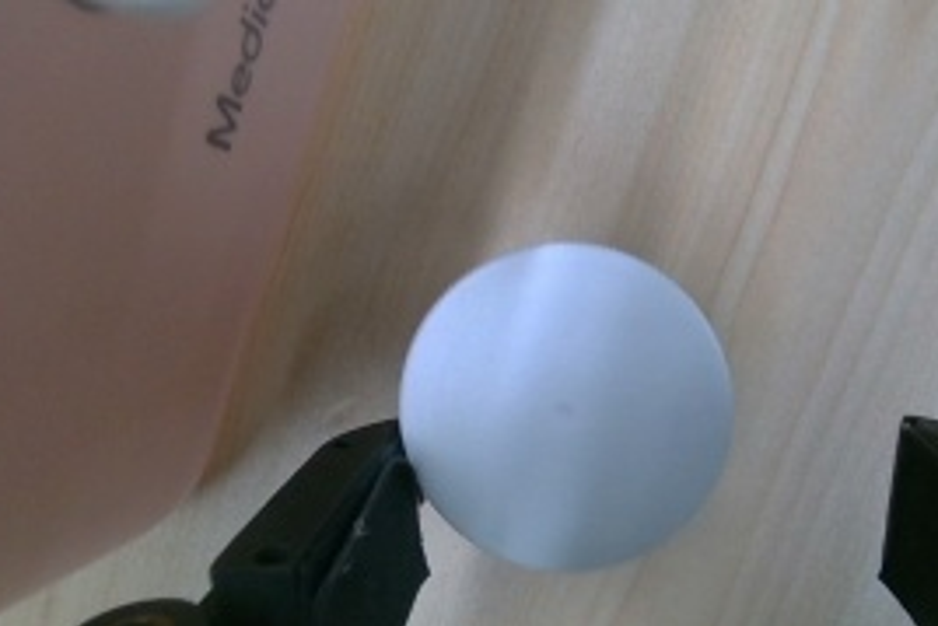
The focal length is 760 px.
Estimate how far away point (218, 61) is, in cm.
9.9
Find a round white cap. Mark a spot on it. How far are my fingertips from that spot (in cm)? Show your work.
Where the fingertips would meet: pixel (646, 470), depth ≈ 11.4 cm
Round white cap: pixel (565, 400), depth ≈ 9.2 cm
Forward = object depth - fingertip depth = 9.2 - 11.4 = -2.2 cm
Right of the fingertips ≈ -1.2 cm
Down from the fingertips ≈ -1.0 cm
Straight-line distance = √(forward² + right² + down²) = √((-2.2)² + (-1.2)² + (-1.0)²) = 2.7 cm
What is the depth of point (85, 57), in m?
0.076
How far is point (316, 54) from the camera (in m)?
0.127
